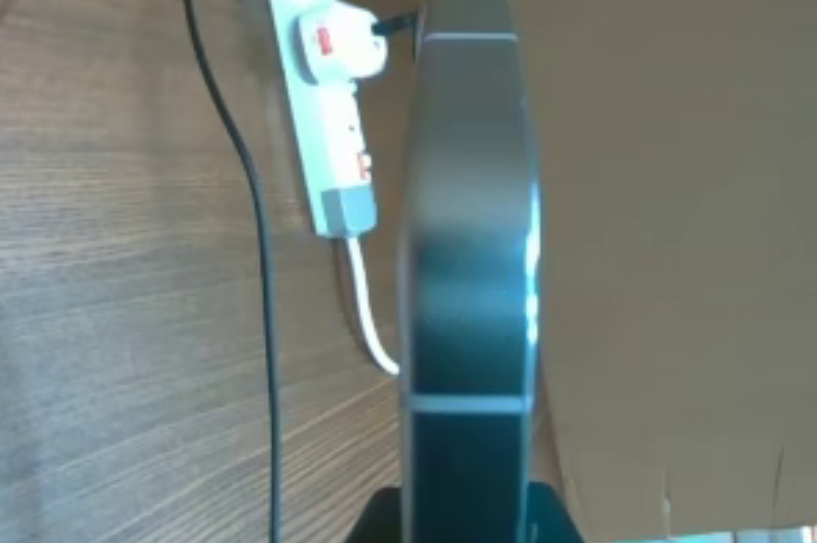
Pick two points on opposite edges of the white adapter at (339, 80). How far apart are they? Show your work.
Physical size ~ 6.1 cm
Edge pixels: (286, 91), (376, 74)
Size in pixels = sqrt((376 - 286)**2 + (91 - 74)**2) = 92 px
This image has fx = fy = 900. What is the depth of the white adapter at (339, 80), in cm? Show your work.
Distance from the camera = focal length * physical size / size in pixels = 900 * 6.1 / 92 = 59.7 cm
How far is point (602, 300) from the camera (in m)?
0.98
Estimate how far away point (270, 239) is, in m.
0.55
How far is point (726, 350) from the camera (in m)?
0.94
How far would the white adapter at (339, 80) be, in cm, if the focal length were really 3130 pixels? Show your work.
Distance from the camera = focal length * physical size / size in pixels = 3130 * 6.1 / 92 = 207.5 cm
